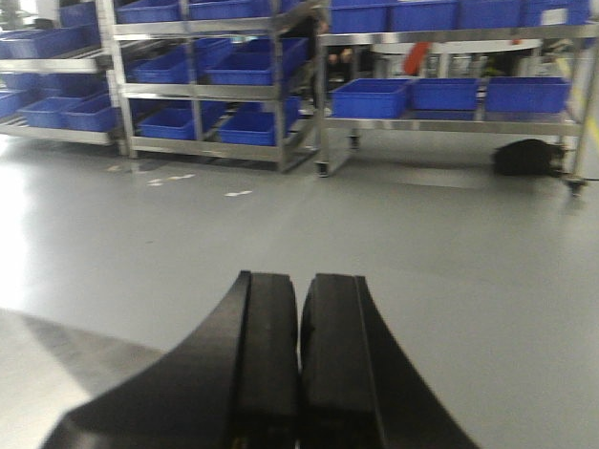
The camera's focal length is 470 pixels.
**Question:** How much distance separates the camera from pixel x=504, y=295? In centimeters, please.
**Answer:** Approx. 170.8 cm

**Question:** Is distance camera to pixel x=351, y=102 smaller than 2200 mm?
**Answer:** No

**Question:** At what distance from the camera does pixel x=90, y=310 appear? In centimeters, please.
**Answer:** Approx. 173.5 cm

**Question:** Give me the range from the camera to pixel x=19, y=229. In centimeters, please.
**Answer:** Approx. 243.0 cm

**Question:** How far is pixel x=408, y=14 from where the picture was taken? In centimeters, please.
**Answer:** Approx. 248.0 cm

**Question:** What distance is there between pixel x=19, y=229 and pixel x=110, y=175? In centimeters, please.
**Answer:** Approx. 80.3 cm

